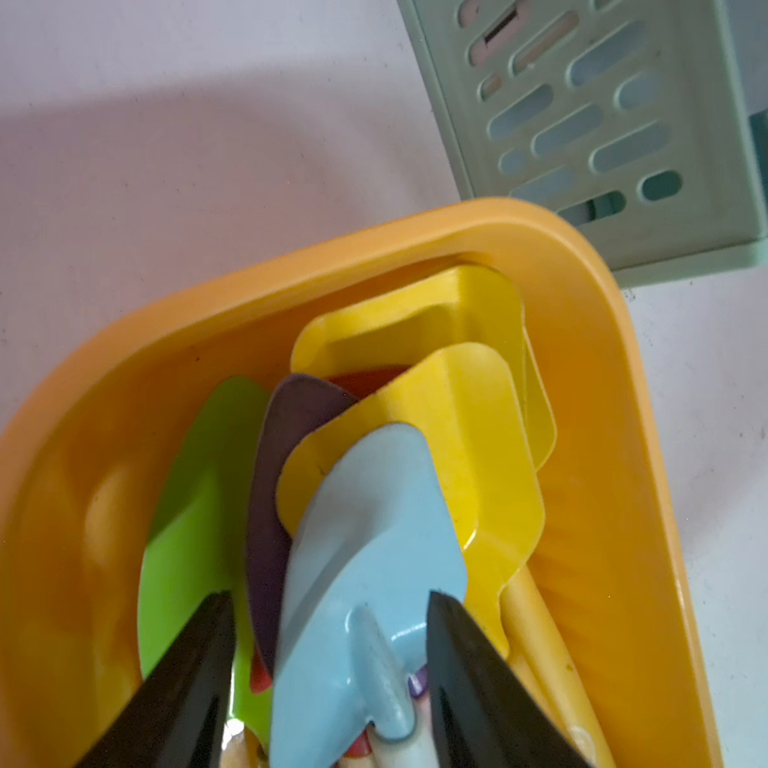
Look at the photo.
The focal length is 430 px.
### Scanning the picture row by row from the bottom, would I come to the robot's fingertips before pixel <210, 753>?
No

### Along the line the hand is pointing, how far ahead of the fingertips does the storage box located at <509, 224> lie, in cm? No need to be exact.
Approximately 5 cm

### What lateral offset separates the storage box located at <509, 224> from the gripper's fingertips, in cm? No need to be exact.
Right: 4 cm

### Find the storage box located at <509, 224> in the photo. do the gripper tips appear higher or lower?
Lower

